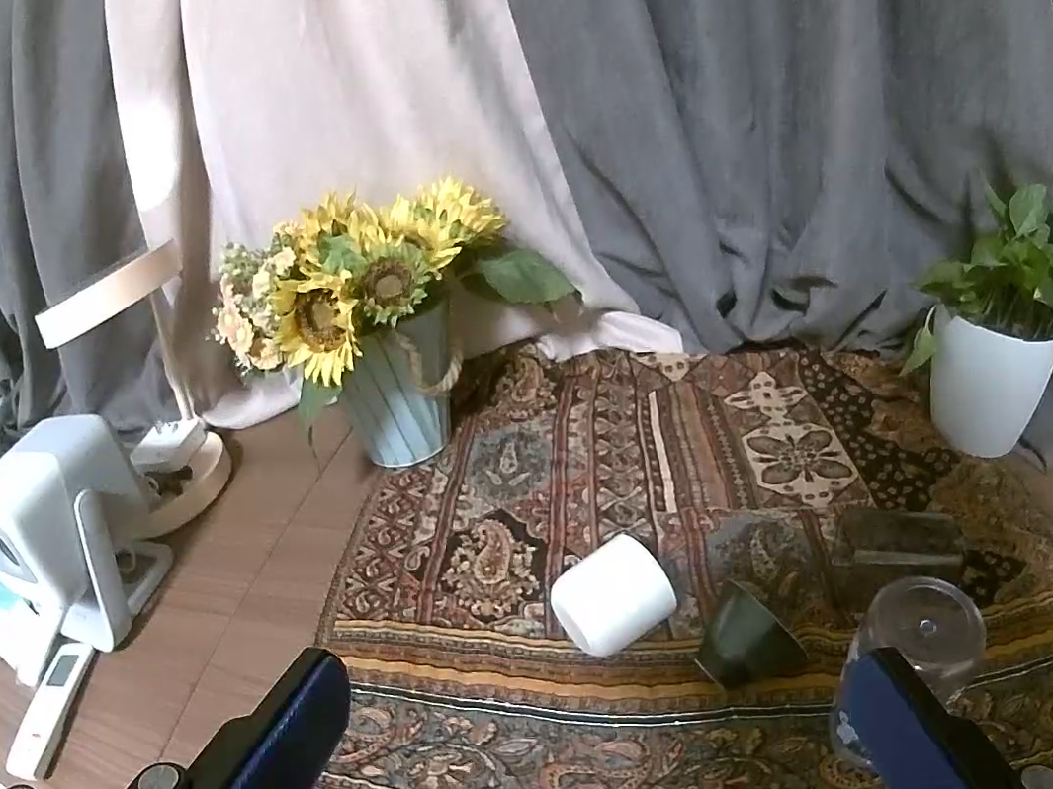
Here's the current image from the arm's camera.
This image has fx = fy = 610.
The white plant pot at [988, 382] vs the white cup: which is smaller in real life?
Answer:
white cup
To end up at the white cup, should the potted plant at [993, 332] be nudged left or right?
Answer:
left
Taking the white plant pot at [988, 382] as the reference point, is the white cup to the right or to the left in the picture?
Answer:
left
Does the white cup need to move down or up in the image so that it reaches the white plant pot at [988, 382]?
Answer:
up
